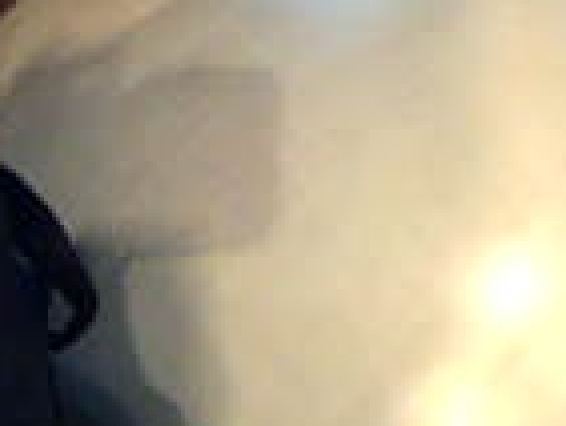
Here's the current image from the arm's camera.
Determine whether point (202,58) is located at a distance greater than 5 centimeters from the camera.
yes

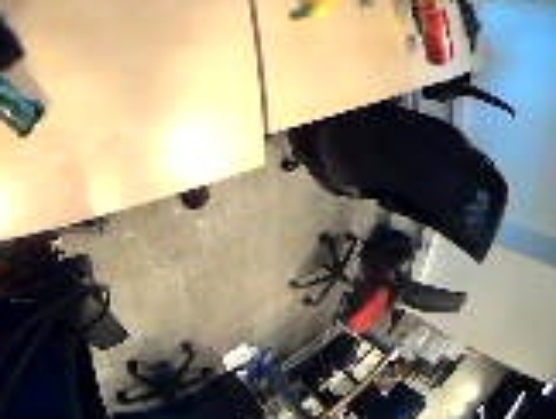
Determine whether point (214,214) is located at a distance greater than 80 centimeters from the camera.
yes

